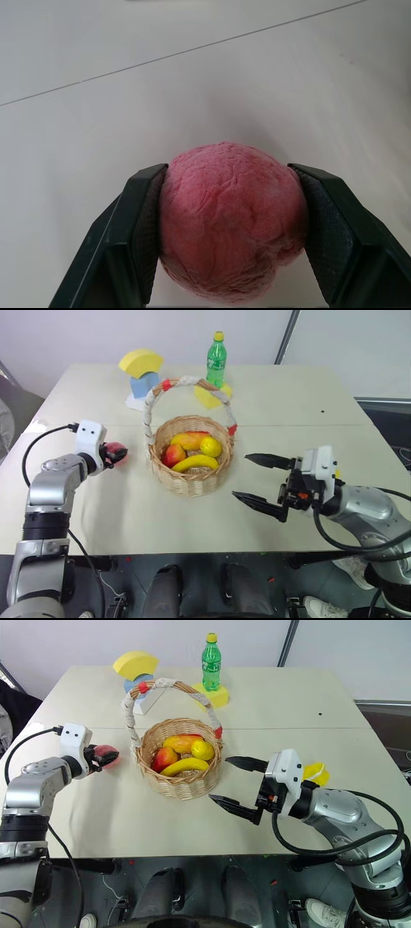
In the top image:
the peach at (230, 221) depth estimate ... 6.9 centimeters
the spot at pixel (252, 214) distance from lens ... 7.0 centimeters
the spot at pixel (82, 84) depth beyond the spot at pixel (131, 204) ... 12.9 centimeters
